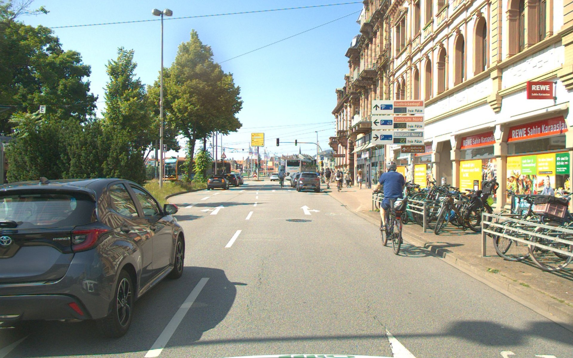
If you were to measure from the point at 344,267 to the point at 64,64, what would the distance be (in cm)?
4533

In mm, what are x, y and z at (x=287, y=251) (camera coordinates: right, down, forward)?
(-76, 1371, 9252)

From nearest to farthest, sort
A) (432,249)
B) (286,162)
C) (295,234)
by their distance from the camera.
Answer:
(432,249), (295,234), (286,162)

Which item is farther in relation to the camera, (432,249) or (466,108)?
(466,108)

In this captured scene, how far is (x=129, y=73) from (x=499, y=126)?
1643 cm

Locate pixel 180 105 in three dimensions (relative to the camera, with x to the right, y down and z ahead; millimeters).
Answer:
(-9419, -5680, 40857)

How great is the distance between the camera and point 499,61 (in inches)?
704

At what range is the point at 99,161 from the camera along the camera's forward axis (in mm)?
15797

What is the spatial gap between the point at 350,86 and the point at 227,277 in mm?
48640

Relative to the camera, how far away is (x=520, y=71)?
54.2 feet

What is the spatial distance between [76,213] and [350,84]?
51.2 metres

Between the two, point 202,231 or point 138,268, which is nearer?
point 138,268

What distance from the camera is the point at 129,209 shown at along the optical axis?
521cm

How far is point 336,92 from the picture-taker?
70.6m

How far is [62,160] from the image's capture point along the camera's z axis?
15788 mm

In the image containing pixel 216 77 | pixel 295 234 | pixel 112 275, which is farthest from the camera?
pixel 216 77

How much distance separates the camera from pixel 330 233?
12.2m

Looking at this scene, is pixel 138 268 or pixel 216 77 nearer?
pixel 138 268

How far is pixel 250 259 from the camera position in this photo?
817 cm

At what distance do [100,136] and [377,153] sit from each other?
26.7 meters

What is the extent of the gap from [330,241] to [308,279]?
13.1 ft

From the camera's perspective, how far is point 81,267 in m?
3.86

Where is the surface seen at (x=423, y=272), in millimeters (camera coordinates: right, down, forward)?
(2071, 1429, 7518)
